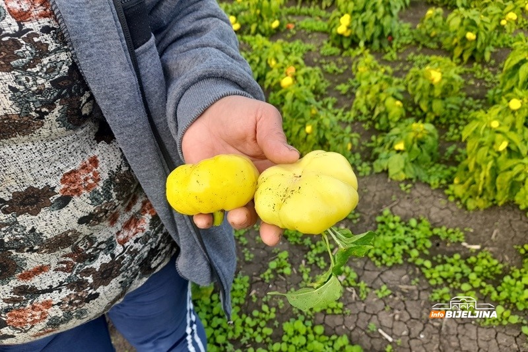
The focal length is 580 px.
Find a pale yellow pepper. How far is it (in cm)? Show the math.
Location: (307, 193)
Edges: (255, 206), (356, 181)
Apparent size = sqrt((356 - 255)^2 + (206 - 181)^2) = 104 px
Physical size ≈ 10.4 cm
Depth = focal length * physical size / apparent size = 580 * 10.4 / 104 = 58.0 cm
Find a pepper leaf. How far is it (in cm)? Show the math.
Location: (314, 295)
Edges: (268, 294), (340, 289)
Apparent size = sqrt((340 - 268)^2 + (294 - 289)^2) = 72 px
Physical size ≈ 7.0 cm
Depth = focal length * physical size / apparent size = 580 * 7.0 / 72 = 56.4 cm
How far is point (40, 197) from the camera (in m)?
0.563
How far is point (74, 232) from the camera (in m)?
0.597
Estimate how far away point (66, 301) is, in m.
0.624
